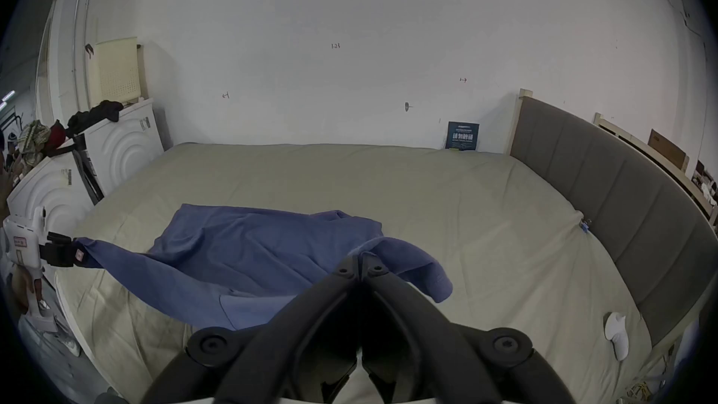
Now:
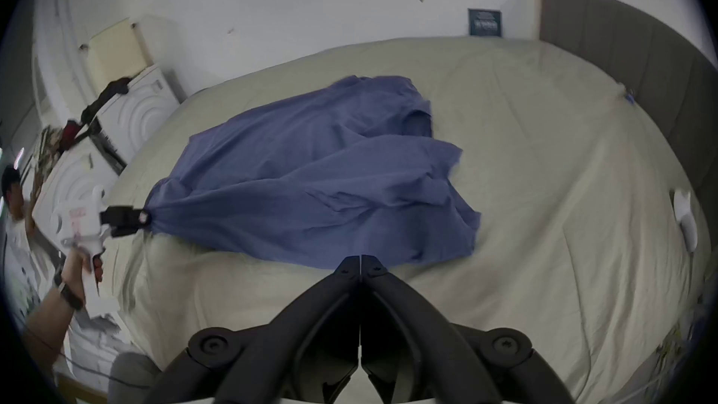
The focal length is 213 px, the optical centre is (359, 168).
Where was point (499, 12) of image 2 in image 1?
[477, 125]
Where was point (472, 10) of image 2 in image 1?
[452, 123]
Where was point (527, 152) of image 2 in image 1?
[462, 308]
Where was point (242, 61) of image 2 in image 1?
[230, 129]
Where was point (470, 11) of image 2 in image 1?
[451, 124]
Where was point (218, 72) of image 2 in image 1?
[206, 130]
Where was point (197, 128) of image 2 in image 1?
[178, 202]
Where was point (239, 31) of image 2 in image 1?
[234, 99]
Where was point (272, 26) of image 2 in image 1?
[265, 105]
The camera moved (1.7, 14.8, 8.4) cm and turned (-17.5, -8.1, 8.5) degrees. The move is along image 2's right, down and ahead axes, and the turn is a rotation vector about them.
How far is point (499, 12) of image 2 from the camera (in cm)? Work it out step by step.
In image 1: (477, 125)
Lens distortion: too large to triangulate
Depth ≈ 68.9 cm
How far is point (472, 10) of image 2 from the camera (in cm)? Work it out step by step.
In image 1: (452, 123)
Lens distortion: too large to triangulate
Depth ≈ 71.7 cm
